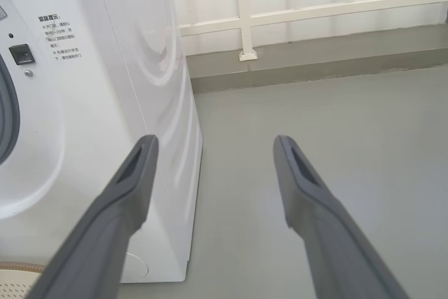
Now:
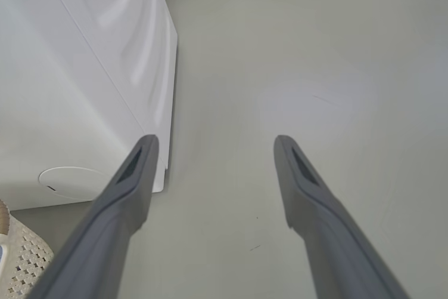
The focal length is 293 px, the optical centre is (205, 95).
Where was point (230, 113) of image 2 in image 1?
[245, 216]
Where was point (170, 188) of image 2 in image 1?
[189, 280]
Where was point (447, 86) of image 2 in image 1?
[428, 210]
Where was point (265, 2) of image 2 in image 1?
[277, 120]
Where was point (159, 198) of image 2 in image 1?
[178, 288]
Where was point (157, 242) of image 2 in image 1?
out of view
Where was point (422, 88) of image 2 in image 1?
[407, 210]
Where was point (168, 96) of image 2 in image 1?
[193, 195]
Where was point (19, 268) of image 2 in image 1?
out of view
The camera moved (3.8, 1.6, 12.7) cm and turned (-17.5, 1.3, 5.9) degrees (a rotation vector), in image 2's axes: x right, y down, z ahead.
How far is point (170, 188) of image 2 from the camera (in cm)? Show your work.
Match in image 1: (189, 280)
Lens distortion: small
Without the rotation = (189, 280) rotated by (17.5, -1.3, -5.9) degrees = (197, 173)
Parallax in x = 197 - 170 = 27 px
Pixels from centre = 197 - 205 = -8 px
Depth = (focal length * move right - pixels from centre * move ahead) / parallax = (293 * 3.8 - (-8) * 12.7) / 27 = (1113.4 - (-101.6)) / 27 = 1215 / 27 = 45.0 cm
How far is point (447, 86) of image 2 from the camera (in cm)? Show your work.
Match in image 1: (428, 210)
Lens distortion: too large to triangulate
Estimated depth: about 42.0 cm
